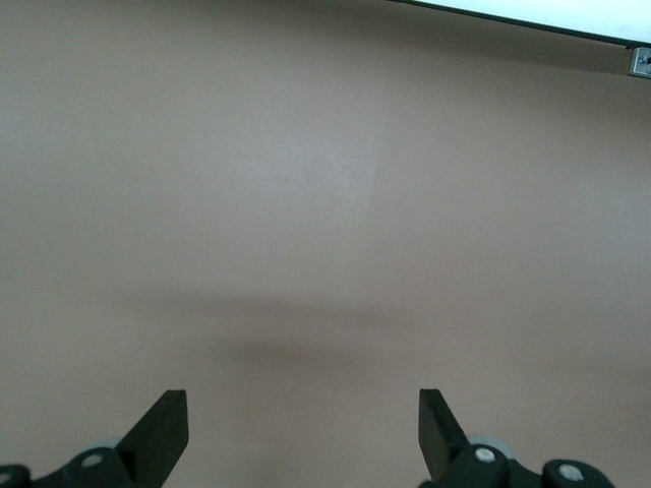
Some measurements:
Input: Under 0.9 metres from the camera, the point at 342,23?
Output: yes
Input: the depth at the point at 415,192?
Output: 0.612 metres
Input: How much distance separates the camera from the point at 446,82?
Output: 0.602 metres
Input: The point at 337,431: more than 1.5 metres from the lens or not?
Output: no
